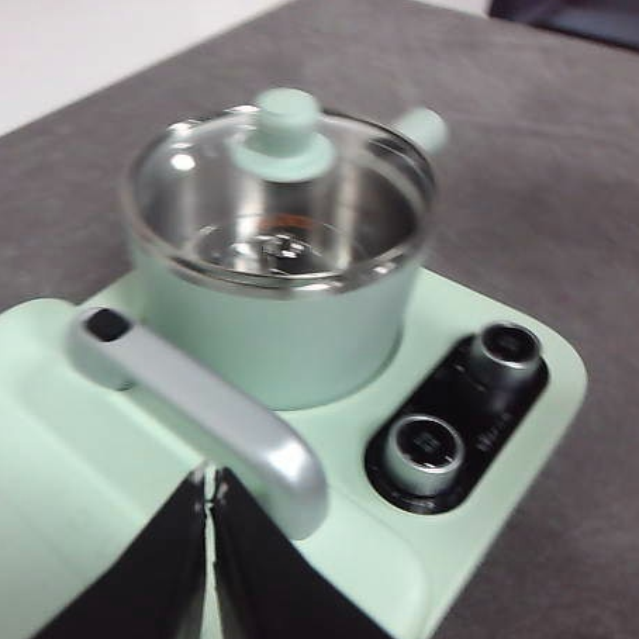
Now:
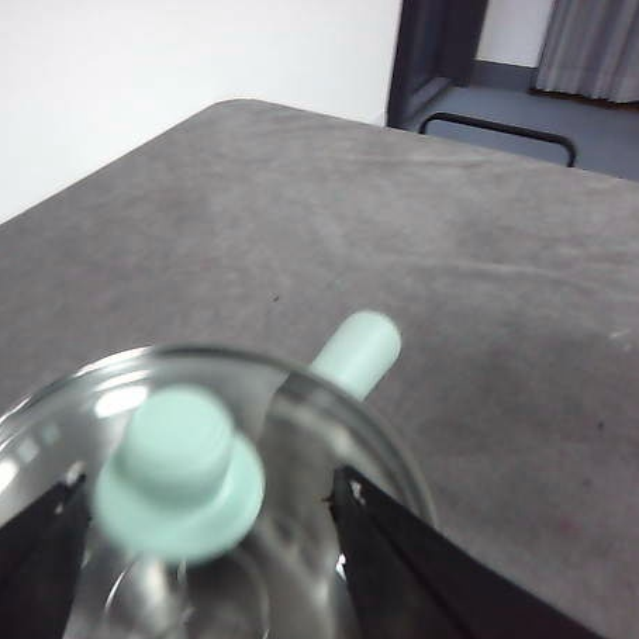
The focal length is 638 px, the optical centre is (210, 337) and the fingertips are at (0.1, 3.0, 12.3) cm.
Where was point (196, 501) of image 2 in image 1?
[292, 150]
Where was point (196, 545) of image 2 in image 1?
[287, 175]
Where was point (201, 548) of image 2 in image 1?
[290, 177]
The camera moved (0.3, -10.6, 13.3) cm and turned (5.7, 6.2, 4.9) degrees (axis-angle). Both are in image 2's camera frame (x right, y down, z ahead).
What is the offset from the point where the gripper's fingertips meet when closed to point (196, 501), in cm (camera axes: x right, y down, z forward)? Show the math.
In image 1: (292, 150)
Lens distortion: small
Without the rotation = (292, 150) rotated by (-5.7, -6.2, -4.9) degrees = (208, 215)
Disparity in y = 215 - 501 = -286 px
Pixels from centre = 215 - 337 = -122 px
Depth = (focal length × move down - pixels from centre × move ahead) / disparity = (638 × (-10.6) - (-122) × 13.3) / (-286) = (-6762.8 - (-1622.6)) / (-286) = -5140.2 / (-286) = 18.0 cm
Right of the camera = (x - centre x) × depth / focal length = (196 - 210) × 18.0 / 638 = -0.4 cm
Down from the camera = (y - centre y) × depth / focal length = (501 - 337) × 18.0 / 638 = 4.6 cm
From the fingertips = (right, down, depth) - fingertips = (-0.4, 4.6, 18.0) - (0.1, 3.0, 12.3) = (-0.5, 1.6, 5.7) cm
Between the fingers? no
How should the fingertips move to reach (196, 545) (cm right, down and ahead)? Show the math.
In image 1: (287, 175)
Lens distortion: small
Without the rotation = (287, 175) rotated by (-5.7, -6.2, -4.9) degrees = (206, 239)
Disparity in y = 239 - 545 = -306 px
Pixels from centre = 239 - 337 = -98 px
Depth = (focal length × move down - pixels from centre × move ahead) / disparity = (638 × (-10.6) - (-98) × 13.3) / (-306) = (-6762.8 - (-1303.4)) / (-306) = -5459.4 / (-306) = 17.8 cm
Right of the camera = (x - centre x) × depth / focal length = (196 - 210) × 17.8 / 638 = -0.4 cm
Down from the camera = (y - centre y) × depth / focal length = (545 - 337) × 17.8 / 638 = 5.8 cm
From the fingertips = (right, down, depth) - fingertips = (-0.4, 5.8, 17.8) - (0.1, 3.0, 12.3) = (-0.5, 2.8, 5.5) cm
Between the fingers? no
